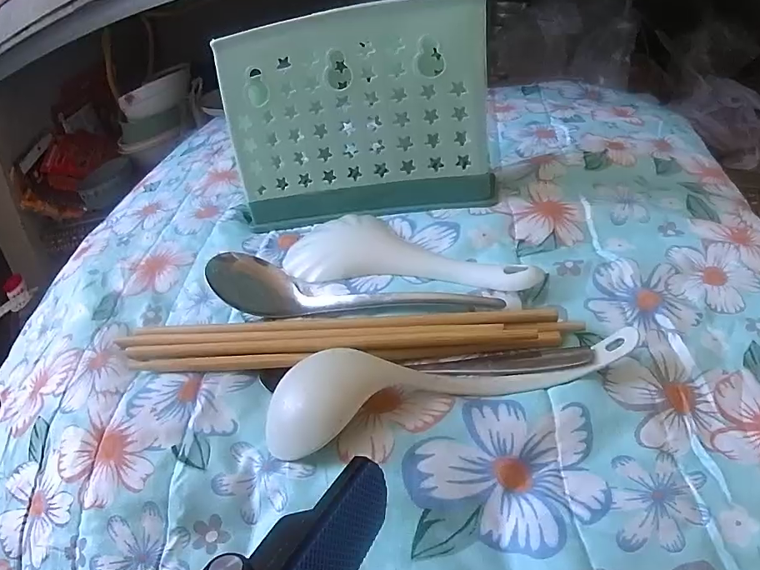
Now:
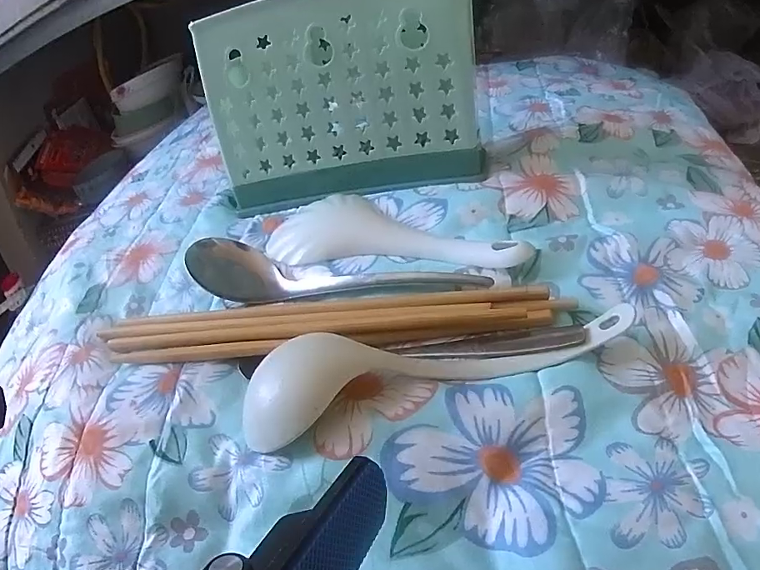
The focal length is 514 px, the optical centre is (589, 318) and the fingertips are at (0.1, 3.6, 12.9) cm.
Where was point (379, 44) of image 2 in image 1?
[397, 70]
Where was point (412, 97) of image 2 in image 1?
[427, 123]
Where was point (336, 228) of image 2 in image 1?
[352, 248]
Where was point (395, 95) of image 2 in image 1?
[410, 120]
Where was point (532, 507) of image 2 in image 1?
[543, 513]
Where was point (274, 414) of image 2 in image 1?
[298, 424]
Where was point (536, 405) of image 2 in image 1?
[546, 420]
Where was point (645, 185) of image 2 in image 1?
[646, 212]
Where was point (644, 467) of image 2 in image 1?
[646, 478]
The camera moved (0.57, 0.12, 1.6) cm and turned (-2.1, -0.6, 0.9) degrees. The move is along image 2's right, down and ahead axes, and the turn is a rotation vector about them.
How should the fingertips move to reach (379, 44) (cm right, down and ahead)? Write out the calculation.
Same point in image 1: (397, 70)
Lens distortion: too large to triangulate
Estimated depth ≈ 24.9 cm
Right of the camera ≈ -12.2 cm
Down from the camera ≈ -15.9 cm
Offset = (right, down, depth) - fingertips = (-12.2, -15.9, 24.9) - (0.1, 3.6, 12.9) = (-12.3, -19.5, 12.0) cm
Between the fingers? no
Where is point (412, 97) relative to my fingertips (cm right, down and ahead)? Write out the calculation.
Same point in image 1: (427, 123)
Lens distortion: too large to triangulate
Estimated depth ≈ 27.6 cm
Right of the camera ≈ -10.6 cm
Down from the camera ≈ -13.4 cm
Offset = (right, down, depth) - fingertips = (-10.6, -13.4, 27.6) - (0.1, 3.6, 12.9) = (-10.7, -17.0, 14.7) cm
Between the fingers? no
